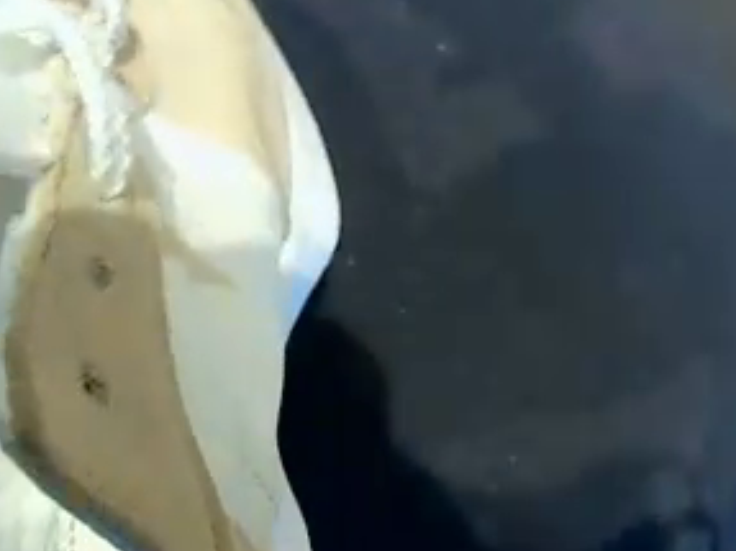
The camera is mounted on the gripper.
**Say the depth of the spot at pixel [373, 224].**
0.220 m

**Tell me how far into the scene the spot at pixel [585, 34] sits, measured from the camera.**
0.261 m

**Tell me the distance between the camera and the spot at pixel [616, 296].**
0.239 m

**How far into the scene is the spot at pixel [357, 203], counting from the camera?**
0.220 m

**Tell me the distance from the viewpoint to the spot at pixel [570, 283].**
0.234 m

